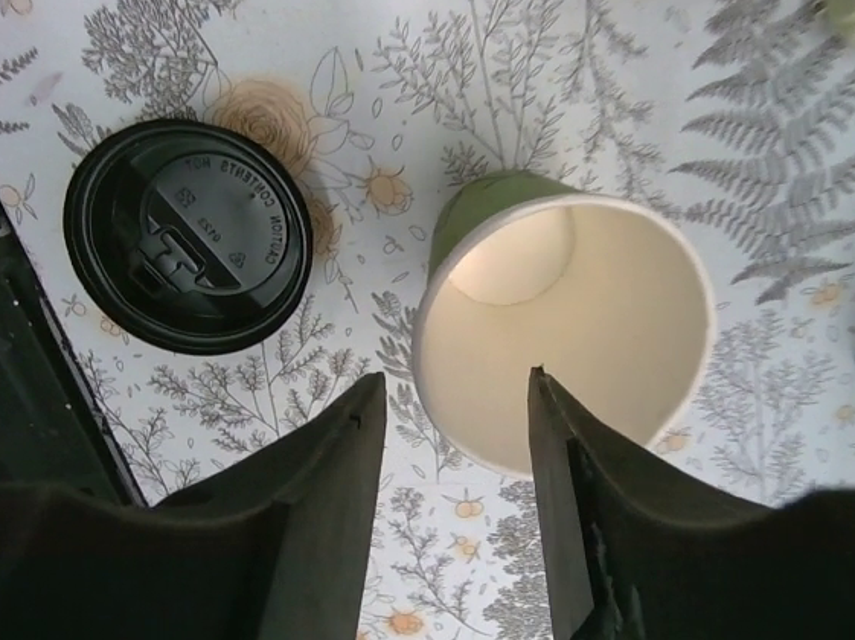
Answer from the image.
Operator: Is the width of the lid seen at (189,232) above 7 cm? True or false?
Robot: true
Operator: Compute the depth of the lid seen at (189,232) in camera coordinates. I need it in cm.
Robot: 24.1 cm
